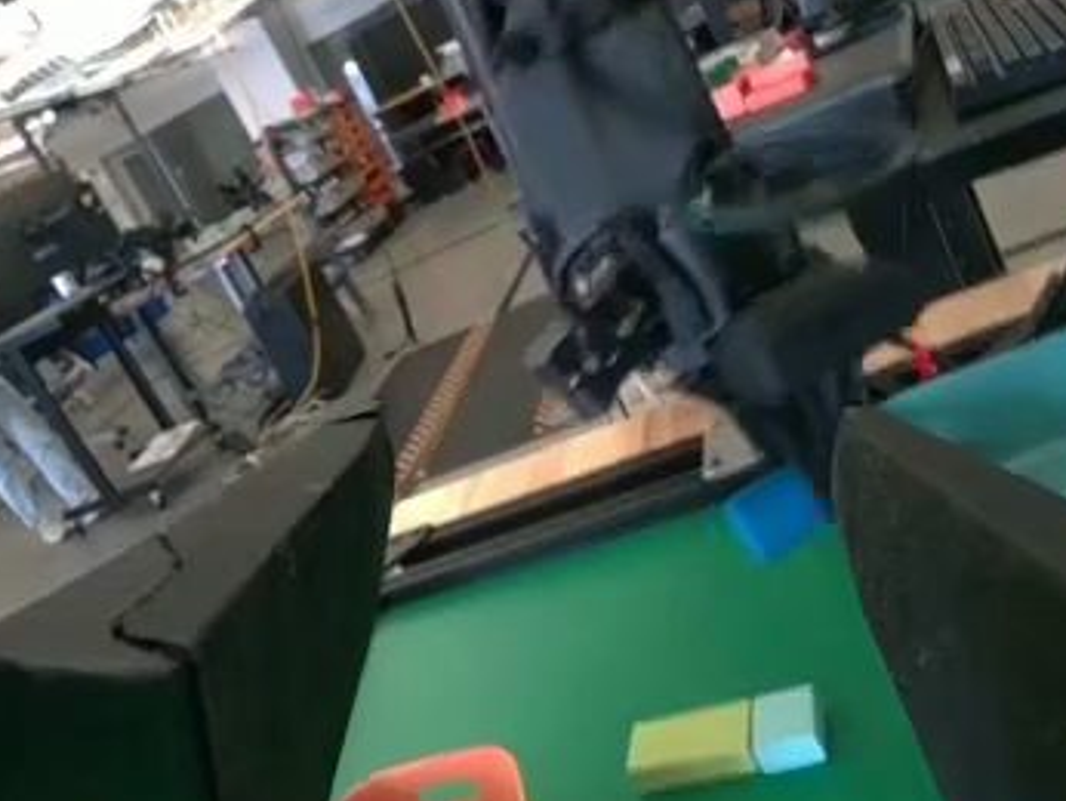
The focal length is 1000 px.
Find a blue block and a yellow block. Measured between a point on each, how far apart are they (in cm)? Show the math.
Blue block: at (774, 512), depth ≈ 41.3 cm
Yellow block: at (685, 747), depth ≈ 46.1 cm
Difference in the image plane ≈ 12.4 cm
Depth difference = 46.1 − 41.3 = 4.8 cm
Total distance = √(difference in the image plane² + depth difference²) = √(12.4² + 4.8²) = 13.3 cm
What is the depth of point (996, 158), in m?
0.94
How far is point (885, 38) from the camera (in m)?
1.10
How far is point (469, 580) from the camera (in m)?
0.74
